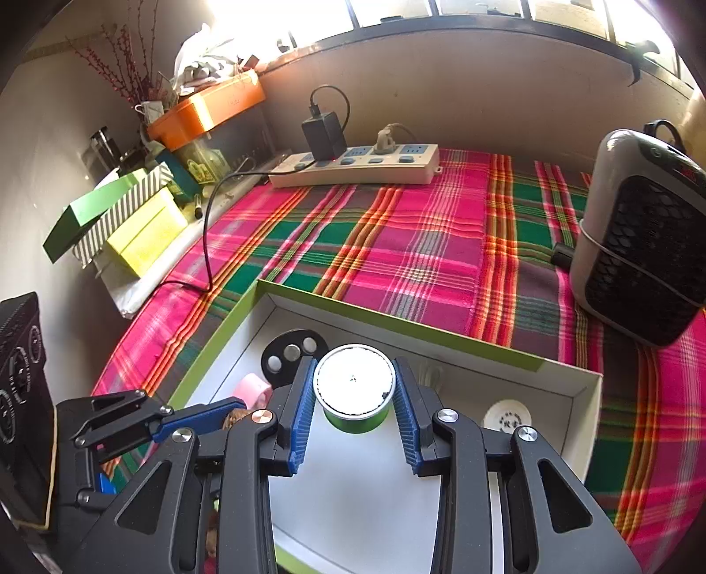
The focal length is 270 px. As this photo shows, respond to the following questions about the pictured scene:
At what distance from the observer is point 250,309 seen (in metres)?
0.204

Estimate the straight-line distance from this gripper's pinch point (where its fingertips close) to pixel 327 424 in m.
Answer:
0.052

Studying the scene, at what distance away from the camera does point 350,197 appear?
0.318 meters

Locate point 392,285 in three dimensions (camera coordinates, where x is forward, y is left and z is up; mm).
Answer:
(211, -32, 9)

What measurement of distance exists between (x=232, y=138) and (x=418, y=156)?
14.86 inches

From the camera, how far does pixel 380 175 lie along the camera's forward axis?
311mm

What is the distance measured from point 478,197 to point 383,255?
133 mm

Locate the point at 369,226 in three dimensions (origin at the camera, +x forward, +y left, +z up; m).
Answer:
(0.265, -0.019, 0.070)

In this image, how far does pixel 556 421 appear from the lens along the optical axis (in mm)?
112

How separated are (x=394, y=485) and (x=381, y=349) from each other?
88mm

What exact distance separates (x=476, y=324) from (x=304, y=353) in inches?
4.57

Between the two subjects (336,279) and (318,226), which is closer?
(336,279)

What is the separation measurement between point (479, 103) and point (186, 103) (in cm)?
47.2

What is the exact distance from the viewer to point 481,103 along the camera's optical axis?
0.295 metres

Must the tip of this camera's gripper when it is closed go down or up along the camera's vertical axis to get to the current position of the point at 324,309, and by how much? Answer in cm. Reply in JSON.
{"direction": "up", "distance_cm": 2.8}

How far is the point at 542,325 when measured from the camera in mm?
154

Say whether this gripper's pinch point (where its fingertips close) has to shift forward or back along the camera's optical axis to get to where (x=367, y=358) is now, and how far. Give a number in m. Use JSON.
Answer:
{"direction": "back", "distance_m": 0.020}

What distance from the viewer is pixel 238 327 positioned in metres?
0.197

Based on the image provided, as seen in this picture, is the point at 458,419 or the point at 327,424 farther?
the point at 327,424

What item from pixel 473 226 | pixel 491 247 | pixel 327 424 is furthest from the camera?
pixel 473 226

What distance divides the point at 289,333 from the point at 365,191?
0.215 m

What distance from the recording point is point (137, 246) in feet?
1.167

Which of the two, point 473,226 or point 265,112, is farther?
point 265,112

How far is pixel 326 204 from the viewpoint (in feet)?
1.058

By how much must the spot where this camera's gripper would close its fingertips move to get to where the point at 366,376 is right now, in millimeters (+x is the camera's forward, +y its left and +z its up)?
(-24, -5, 5)

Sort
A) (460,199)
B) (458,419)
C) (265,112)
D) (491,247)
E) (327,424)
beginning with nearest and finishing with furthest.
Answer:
(458,419)
(327,424)
(491,247)
(460,199)
(265,112)

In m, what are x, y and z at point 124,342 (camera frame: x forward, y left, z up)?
(0.274, 0.311, -0.063)
